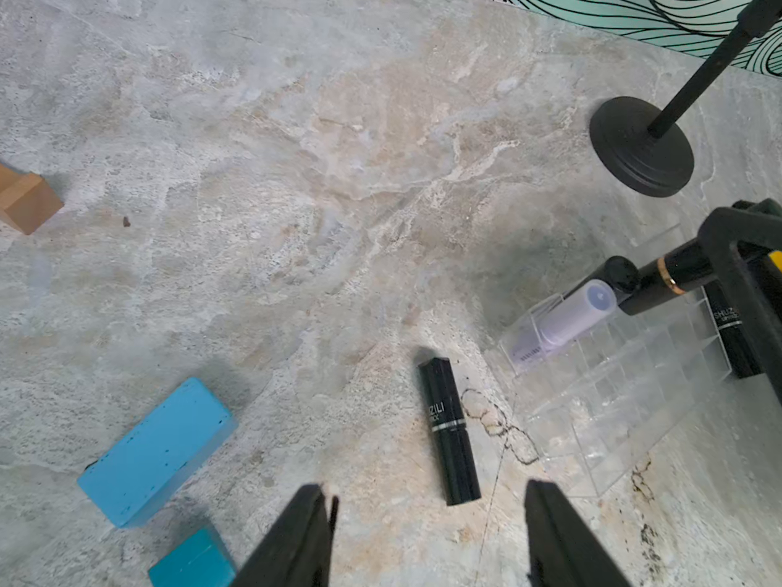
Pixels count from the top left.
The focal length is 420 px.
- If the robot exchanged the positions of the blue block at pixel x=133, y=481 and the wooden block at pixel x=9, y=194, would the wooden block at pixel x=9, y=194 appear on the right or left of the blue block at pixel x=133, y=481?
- right
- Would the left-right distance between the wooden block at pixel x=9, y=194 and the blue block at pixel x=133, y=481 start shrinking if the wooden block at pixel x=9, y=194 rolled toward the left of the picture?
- no
